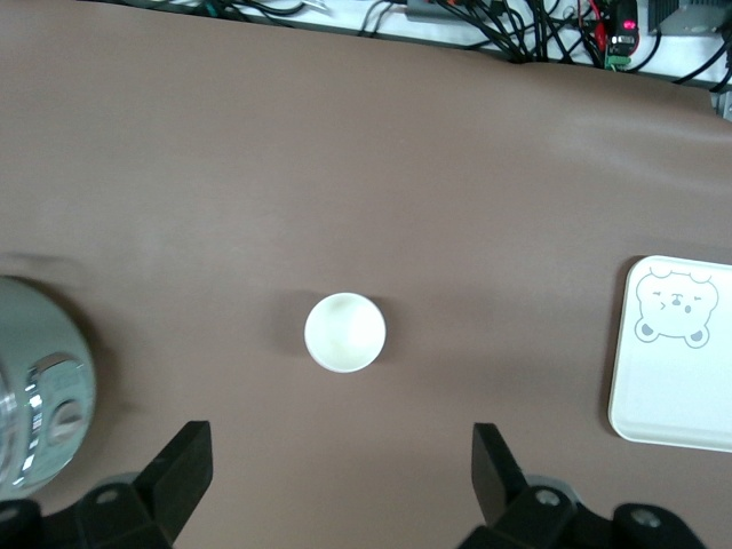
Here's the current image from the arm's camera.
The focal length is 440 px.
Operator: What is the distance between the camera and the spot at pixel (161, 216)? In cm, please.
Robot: 50 centimeters.
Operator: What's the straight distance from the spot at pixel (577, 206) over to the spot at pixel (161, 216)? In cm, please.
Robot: 48 centimeters.
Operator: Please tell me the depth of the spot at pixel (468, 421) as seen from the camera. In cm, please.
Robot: 52 centimeters.
